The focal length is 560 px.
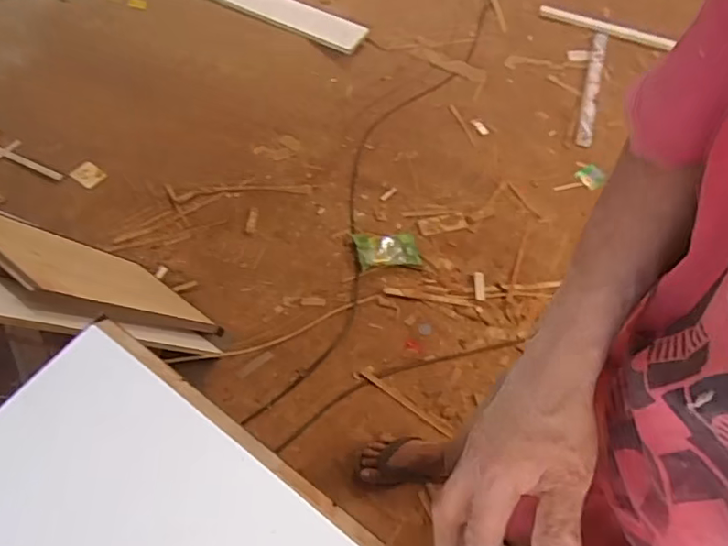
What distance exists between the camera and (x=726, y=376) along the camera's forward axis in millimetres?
243

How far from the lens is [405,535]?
1128 millimetres

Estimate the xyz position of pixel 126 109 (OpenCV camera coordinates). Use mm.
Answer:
(-697, -480, 1593)

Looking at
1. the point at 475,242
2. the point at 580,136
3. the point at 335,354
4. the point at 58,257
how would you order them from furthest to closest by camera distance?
the point at 580,136 → the point at 475,242 → the point at 335,354 → the point at 58,257

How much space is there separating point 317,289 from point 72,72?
1.010 meters

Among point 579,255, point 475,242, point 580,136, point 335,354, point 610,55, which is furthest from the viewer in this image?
point 610,55

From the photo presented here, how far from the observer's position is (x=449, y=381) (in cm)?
129.3

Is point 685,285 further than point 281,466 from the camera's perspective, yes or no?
No

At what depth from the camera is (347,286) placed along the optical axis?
4.620ft

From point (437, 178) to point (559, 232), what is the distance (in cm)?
36.5

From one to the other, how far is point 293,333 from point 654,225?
1.055 metres

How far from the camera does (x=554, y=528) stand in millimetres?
307

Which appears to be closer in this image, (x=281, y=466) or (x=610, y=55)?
(x=281, y=466)

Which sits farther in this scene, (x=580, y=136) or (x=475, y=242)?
(x=580, y=136)

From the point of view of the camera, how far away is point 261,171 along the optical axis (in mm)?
1657

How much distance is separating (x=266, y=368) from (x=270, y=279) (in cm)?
23.9

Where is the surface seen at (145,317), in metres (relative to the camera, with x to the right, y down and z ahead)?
(-0.402, 0.082, 0.999)

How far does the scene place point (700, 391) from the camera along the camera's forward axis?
0.258 metres

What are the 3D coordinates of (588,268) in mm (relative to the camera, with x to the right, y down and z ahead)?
(139, -3, 359)

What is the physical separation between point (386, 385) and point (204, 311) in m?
0.468

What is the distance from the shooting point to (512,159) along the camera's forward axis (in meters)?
1.708

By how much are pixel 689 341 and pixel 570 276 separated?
3.36 inches

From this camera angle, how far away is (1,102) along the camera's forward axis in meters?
1.548
